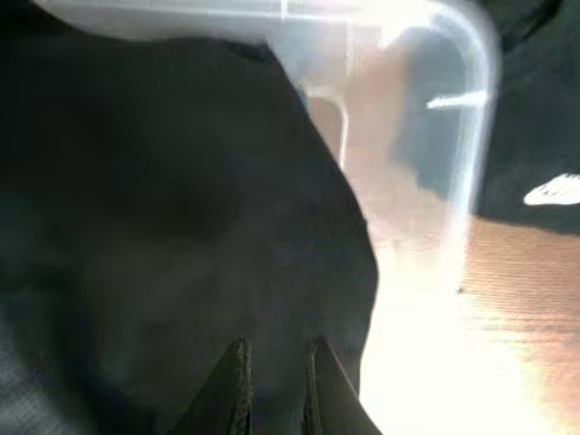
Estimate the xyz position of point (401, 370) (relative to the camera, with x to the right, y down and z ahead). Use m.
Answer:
(0.088, 0.120, 0.315)

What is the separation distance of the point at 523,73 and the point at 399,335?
0.197 m

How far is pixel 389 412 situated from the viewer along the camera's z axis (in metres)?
0.322

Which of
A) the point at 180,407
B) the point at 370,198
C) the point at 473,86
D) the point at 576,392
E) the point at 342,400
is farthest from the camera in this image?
the point at 576,392

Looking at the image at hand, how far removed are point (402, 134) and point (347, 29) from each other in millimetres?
79

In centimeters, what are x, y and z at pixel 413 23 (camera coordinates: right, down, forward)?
(7.9, -12.5, 25.6)

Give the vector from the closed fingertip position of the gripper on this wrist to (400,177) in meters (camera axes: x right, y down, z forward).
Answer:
(0.085, -0.063, 0.189)

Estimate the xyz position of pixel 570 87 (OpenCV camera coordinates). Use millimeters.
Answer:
(168, -78, 245)

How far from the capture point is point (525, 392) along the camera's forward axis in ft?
1.083

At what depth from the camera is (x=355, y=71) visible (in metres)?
0.266

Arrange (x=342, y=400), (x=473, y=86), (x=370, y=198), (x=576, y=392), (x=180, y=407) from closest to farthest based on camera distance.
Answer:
(x=342, y=400) < (x=180, y=407) < (x=473, y=86) < (x=370, y=198) < (x=576, y=392)

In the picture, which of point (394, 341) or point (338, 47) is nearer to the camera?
point (338, 47)

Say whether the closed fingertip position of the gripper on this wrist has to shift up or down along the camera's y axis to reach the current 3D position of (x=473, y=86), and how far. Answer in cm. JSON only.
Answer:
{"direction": "up", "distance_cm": 11.6}

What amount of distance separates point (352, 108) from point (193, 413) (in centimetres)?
24.2

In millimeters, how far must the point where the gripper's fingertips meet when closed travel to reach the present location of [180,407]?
106

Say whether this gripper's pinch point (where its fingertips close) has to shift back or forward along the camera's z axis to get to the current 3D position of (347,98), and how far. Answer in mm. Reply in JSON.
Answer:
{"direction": "forward", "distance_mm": 174}

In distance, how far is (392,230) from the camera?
291mm

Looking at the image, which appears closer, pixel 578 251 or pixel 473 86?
pixel 473 86

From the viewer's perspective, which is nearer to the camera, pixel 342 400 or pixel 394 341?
pixel 342 400

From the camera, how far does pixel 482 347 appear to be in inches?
12.53

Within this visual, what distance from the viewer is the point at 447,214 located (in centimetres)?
29.3

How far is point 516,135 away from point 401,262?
11.2cm

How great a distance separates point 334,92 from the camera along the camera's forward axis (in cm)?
26.7

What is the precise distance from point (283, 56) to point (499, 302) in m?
0.245

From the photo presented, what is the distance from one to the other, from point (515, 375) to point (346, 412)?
0.330 m

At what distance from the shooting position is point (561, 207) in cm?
26.6

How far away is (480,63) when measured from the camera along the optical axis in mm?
246
